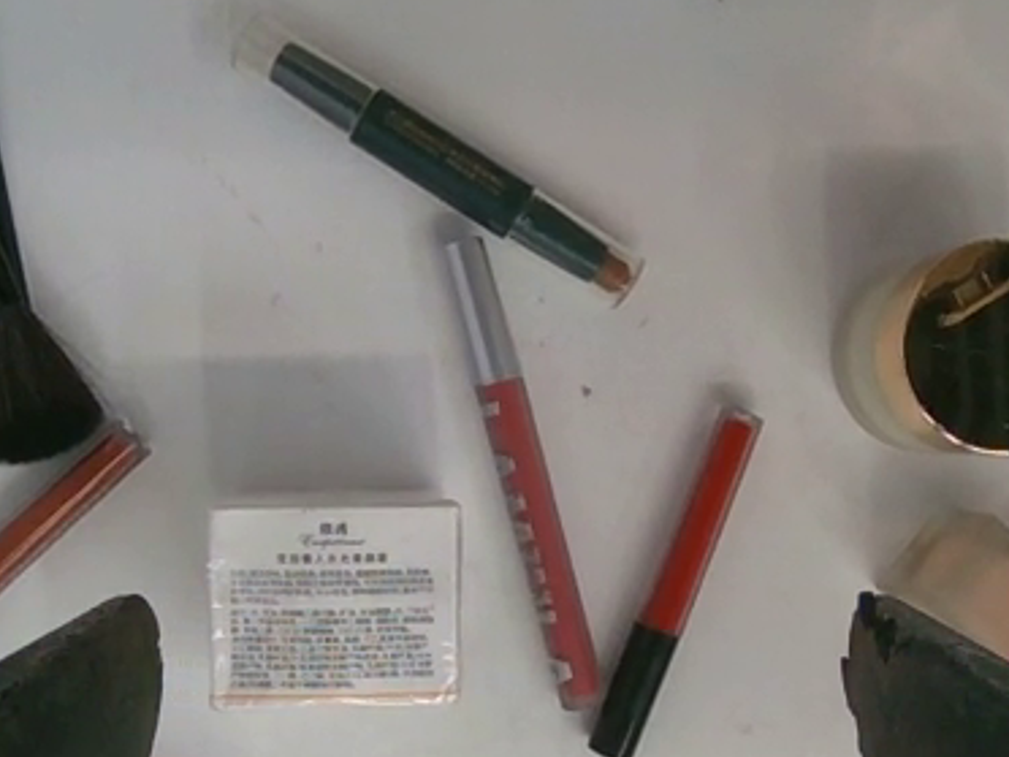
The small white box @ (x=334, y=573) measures 5.6 centimetres across.
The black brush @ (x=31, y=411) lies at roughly 29.7 centimetres from the camera.
